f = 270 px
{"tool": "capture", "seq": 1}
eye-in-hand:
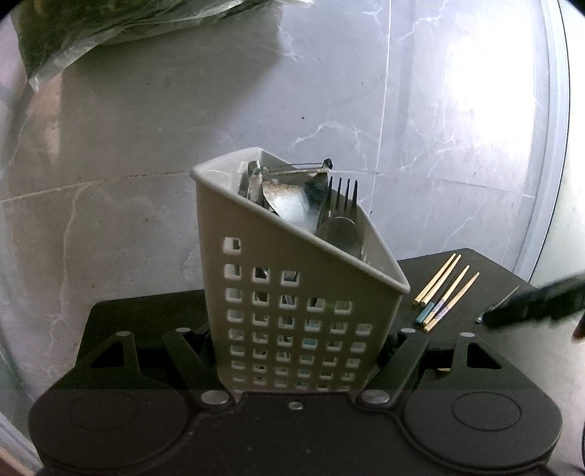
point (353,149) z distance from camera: 13.1 in.
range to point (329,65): 10.7 in.
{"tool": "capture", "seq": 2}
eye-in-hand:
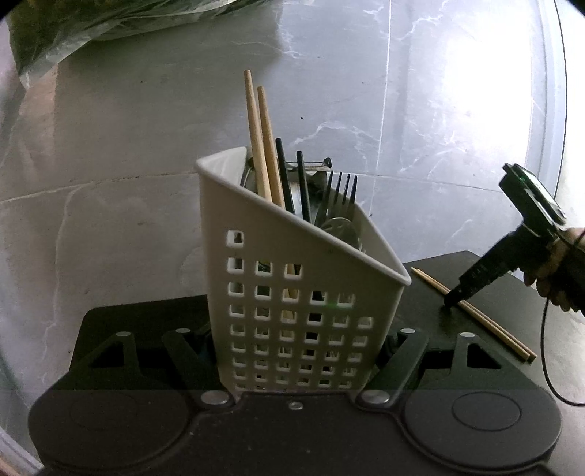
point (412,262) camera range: 17.7 in.
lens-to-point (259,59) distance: 9.9 in.
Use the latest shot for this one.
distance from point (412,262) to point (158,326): 16.5 in.
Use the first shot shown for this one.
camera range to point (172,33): 7.8 in.
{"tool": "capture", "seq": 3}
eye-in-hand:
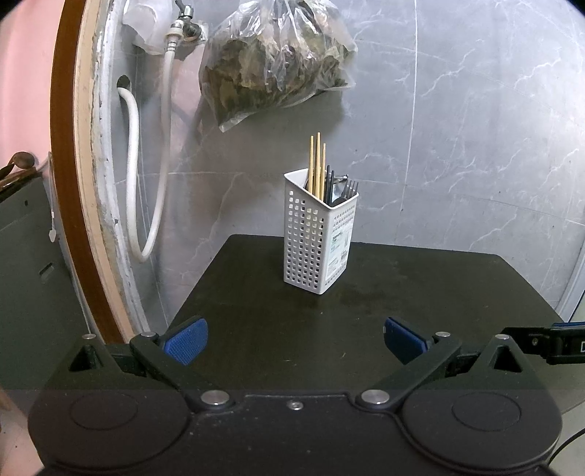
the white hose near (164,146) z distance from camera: 23.2 in.
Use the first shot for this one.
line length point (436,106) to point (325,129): 8.2 in.
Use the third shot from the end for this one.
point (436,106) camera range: 13.1 in.
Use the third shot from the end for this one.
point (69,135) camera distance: 8.1 in.
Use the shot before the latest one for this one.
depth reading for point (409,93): 12.3 in.
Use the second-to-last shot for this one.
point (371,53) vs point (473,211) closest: Point (371,53).
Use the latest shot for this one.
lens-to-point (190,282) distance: 30.3 in.
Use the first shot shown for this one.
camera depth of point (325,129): 12.1 in.
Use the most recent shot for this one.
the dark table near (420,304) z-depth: 17.1 in.
